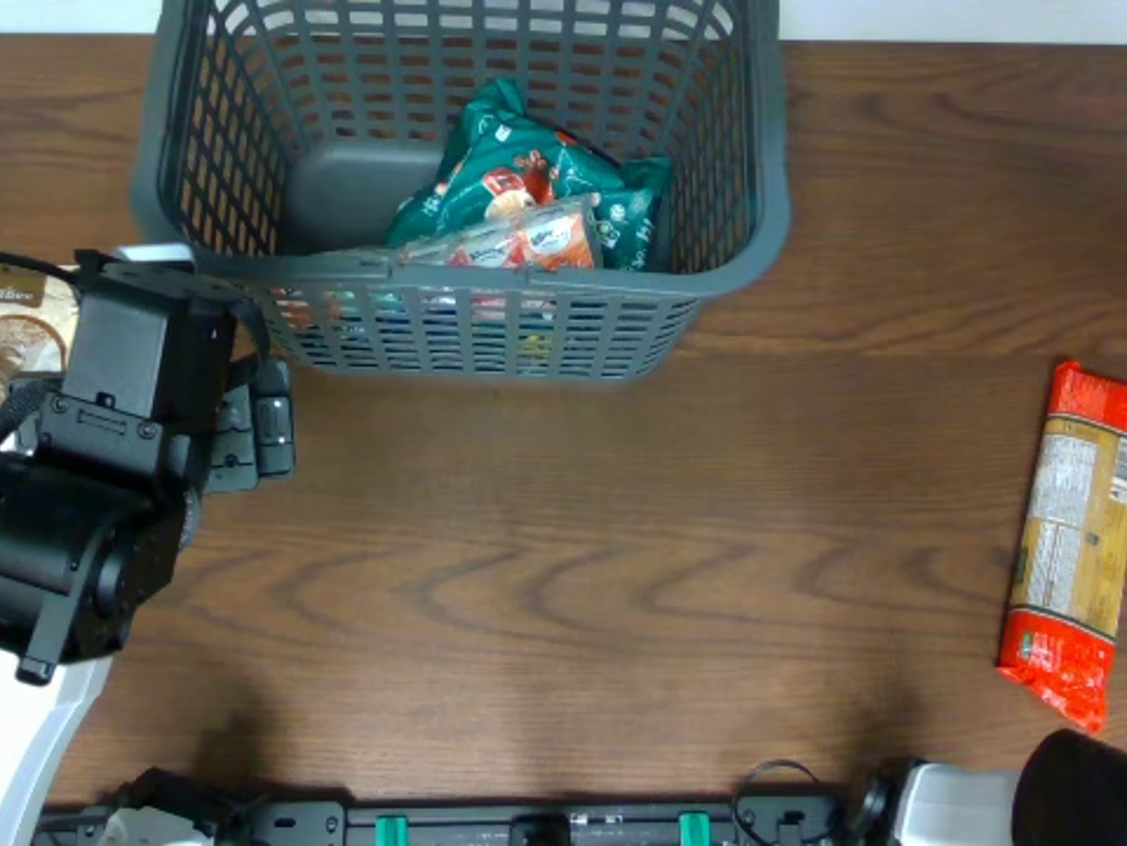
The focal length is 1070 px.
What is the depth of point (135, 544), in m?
0.394
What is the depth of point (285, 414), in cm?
58.8
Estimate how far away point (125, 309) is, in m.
0.418
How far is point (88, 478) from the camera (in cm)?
40.5
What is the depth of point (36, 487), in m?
0.391
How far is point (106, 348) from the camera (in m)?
0.423
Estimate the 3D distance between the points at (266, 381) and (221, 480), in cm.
5.9
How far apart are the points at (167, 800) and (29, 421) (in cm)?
27.0
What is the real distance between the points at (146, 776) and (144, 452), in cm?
36.1
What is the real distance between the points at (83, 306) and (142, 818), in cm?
37.7
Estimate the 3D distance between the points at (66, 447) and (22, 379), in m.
0.144
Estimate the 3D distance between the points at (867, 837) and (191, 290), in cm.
57.3
